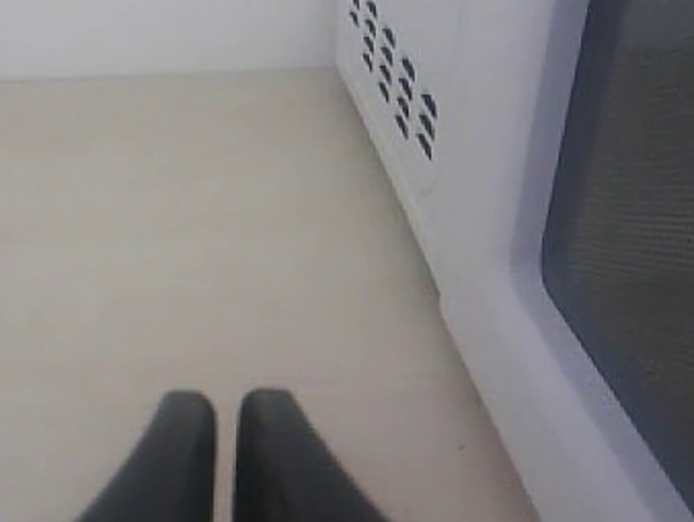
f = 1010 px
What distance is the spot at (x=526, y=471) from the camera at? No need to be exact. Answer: 38 cm.
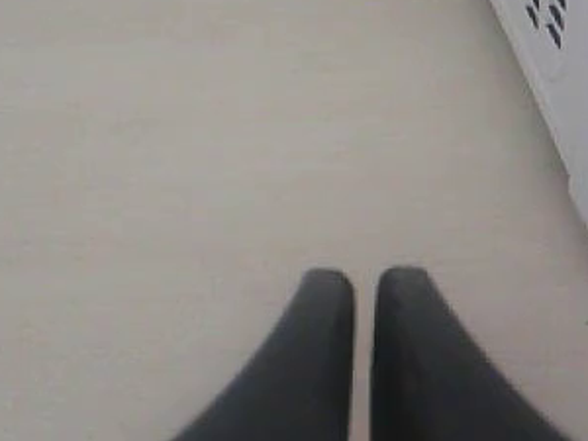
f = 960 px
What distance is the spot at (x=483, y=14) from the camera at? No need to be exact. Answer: 60 cm.
